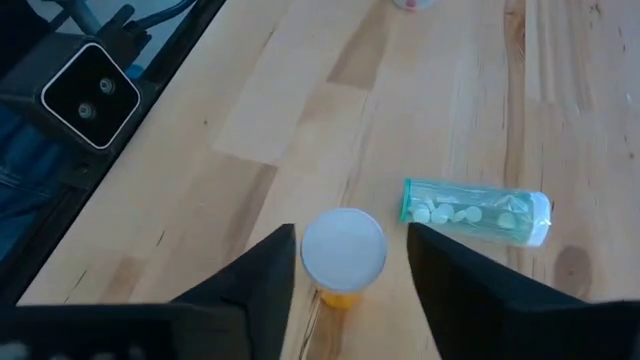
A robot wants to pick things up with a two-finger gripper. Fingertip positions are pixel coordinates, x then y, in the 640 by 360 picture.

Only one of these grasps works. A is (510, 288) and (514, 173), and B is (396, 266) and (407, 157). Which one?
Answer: A

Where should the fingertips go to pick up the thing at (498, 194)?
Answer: [[461, 255], [466, 177]]

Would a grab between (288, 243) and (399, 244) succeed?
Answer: Yes

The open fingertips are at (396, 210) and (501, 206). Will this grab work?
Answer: No

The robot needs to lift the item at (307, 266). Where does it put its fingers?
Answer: [[283, 262], [405, 280]]

